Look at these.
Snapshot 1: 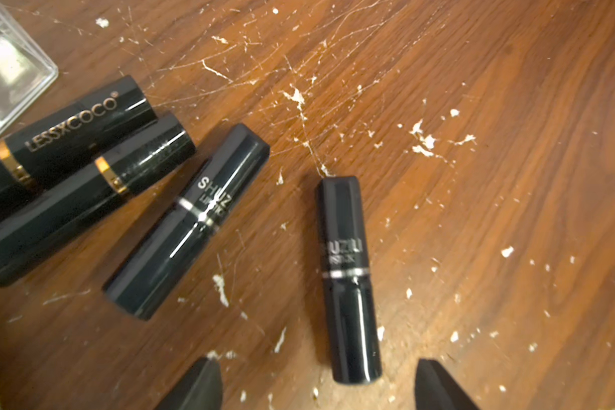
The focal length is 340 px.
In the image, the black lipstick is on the left.
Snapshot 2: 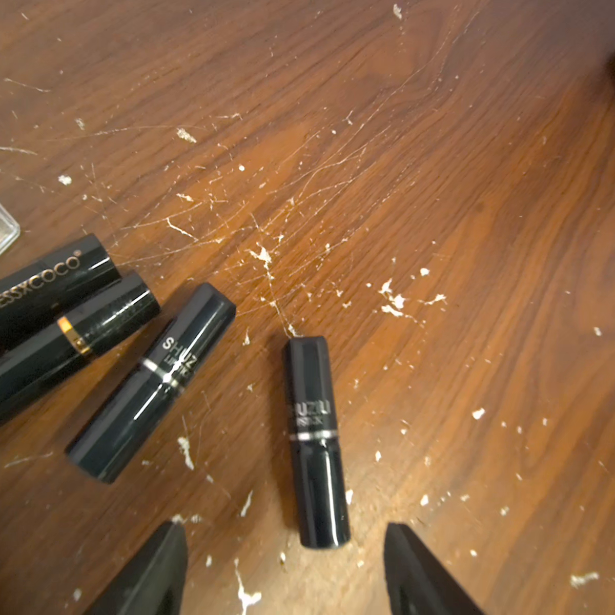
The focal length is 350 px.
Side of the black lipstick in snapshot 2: left.
